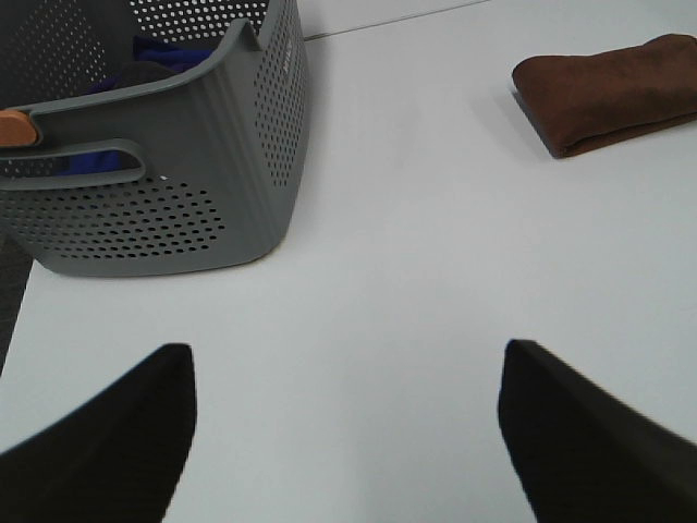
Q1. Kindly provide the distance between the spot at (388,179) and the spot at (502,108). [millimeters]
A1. approx. 151 mm

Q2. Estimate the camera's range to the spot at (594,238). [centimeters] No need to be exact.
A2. approx. 44 cm

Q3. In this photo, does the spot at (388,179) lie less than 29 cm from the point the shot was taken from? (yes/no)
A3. no

